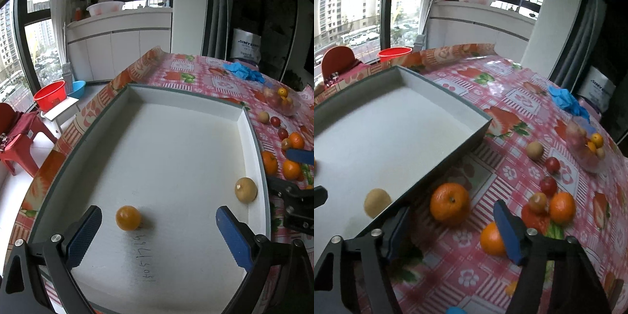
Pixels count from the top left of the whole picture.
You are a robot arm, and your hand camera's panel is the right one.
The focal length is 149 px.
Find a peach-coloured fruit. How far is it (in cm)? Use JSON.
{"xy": [537, 202], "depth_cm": 13.9}
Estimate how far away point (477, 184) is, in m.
0.159
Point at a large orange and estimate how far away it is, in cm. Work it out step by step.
Pixel: (449, 202)
Edges: (449, 226), (450, 182)
Apparent span = √((450 - 449)² + (226 - 182)²) = 44 px
Physical span ≈ 3.7 cm
Depth = focal length · physical span / apparent span = 149 · 3.7 / 44 = 12.5 cm
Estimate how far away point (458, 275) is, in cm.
10.7
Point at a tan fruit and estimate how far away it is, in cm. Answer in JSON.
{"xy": [535, 150], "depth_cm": 17.6}
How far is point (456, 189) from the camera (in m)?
0.122
